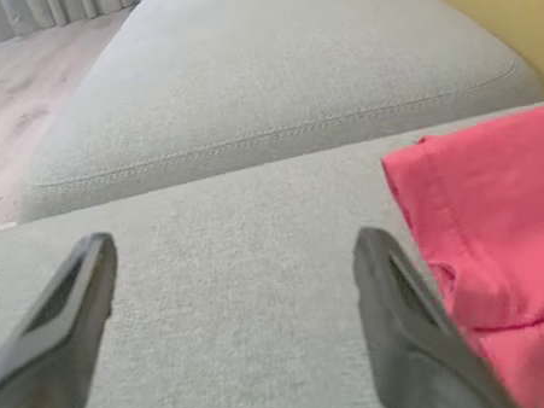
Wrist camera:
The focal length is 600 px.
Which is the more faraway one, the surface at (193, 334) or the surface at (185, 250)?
the surface at (185, 250)

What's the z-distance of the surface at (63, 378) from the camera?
about 8.0cm

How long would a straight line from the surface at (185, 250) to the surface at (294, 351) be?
about 11.0cm

